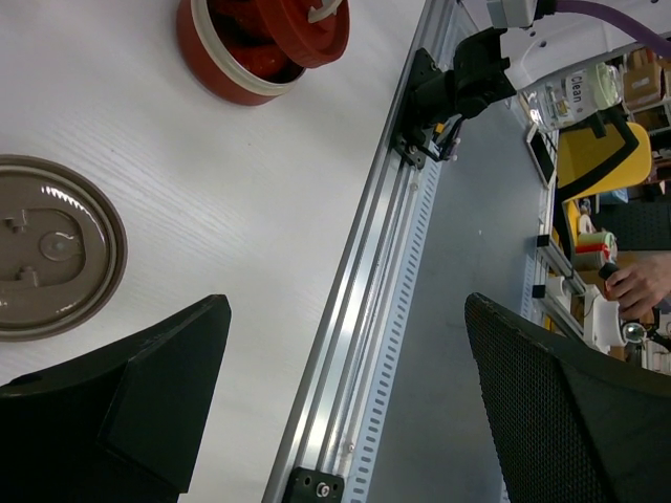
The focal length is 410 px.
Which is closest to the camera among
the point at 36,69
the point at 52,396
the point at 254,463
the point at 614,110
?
the point at 52,396

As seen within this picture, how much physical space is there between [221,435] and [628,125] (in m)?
1.642

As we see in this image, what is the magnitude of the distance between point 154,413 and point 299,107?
1.338 feet

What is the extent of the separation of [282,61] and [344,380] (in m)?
0.338

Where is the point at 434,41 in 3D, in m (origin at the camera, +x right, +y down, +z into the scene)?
(0.158, -0.355, 0.683)

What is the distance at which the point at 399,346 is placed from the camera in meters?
0.529

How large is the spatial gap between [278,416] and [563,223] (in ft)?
5.251

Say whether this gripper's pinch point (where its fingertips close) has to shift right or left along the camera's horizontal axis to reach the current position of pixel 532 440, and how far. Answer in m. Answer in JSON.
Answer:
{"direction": "right", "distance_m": 0.044}

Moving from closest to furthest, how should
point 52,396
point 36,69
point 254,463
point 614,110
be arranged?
1. point 52,396
2. point 36,69
3. point 254,463
4. point 614,110

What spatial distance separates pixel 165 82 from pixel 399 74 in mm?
367

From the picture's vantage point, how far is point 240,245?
38.0cm

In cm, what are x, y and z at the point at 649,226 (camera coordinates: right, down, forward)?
(257.5, -21.2, 337.7)

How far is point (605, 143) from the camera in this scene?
151.6cm

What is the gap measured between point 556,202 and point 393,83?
136.0 centimetres

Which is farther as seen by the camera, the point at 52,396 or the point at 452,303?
the point at 452,303

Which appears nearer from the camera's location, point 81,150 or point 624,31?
point 81,150

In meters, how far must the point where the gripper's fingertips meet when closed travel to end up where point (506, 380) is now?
0.061

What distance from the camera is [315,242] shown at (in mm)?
447

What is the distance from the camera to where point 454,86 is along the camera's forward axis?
55.0 centimetres

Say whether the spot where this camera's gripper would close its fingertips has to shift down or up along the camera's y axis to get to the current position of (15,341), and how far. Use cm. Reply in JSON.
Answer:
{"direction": "down", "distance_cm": 3.5}

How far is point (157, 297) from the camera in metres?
0.322

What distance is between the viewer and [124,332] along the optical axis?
30.2 centimetres

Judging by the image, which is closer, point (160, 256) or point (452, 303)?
point (160, 256)

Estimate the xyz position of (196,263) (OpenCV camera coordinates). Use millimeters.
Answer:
(-123, 10, 348)

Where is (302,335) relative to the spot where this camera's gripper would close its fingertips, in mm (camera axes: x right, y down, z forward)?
(-40, 67, 271)

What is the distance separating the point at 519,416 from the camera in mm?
102

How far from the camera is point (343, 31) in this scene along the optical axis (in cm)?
36.1
